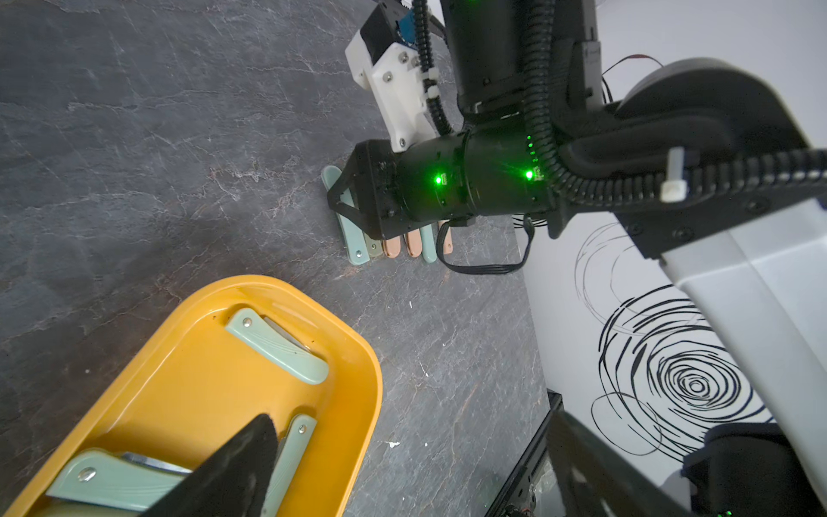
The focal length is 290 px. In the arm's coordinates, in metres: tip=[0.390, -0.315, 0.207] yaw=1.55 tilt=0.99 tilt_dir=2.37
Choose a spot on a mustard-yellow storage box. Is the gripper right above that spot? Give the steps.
Mustard-yellow storage box: at (201, 372)
Where the gripper would land: (235, 365)
Gap right in the picture ≈ -0.022 m
Gap up in the picture ≈ -0.002 m
Picture right, in the arm's axes = (cos(yaw), sin(yaw)) = (cos(1.55), sin(1.55)) = (0.021, 1.000)
Picture up, in the arm's axes = (-sin(yaw), cos(yaw)) = (-1.000, 0.021)
Move = gap right · picture right + gap up · picture up = -0.022 · (0.021, 1.000) + (-0.002) · (-1.000, 0.021) = (0.002, -0.022) m
Goal = tip + move = (0.390, -0.315) + (0.002, -0.022) = (0.392, -0.337) m
Length of the move = √(0.002² + (-0.022)²) = 0.022 m
Lined up (within 0.02 m)? 0.022 ≥ 0.02, so no
